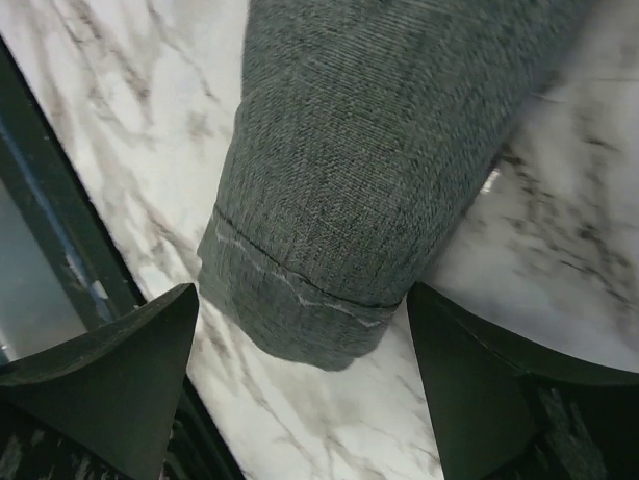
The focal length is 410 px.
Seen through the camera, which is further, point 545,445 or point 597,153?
point 597,153

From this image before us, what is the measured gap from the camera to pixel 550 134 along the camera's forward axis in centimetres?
10.7

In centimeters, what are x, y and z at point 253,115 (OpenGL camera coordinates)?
(-2.0, 3.8, -12.6)

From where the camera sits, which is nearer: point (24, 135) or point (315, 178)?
point (315, 178)

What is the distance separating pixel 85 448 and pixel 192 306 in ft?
0.218

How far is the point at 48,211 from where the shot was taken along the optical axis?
1.096 ft

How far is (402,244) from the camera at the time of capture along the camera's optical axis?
119 mm

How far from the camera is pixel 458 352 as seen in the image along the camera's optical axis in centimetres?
9.7

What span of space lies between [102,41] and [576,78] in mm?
211

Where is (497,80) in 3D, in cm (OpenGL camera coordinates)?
(4.2, 3.7, -9.5)

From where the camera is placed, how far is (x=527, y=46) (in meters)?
0.091

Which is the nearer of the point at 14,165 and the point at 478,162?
the point at 478,162

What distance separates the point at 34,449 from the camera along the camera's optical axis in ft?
0.212

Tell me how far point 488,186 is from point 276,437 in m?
0.213

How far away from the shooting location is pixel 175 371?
0.411ft

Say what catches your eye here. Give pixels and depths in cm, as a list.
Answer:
- case [367,144]: 11.1 cm

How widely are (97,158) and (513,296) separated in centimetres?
24.6

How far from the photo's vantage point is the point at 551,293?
0.123m
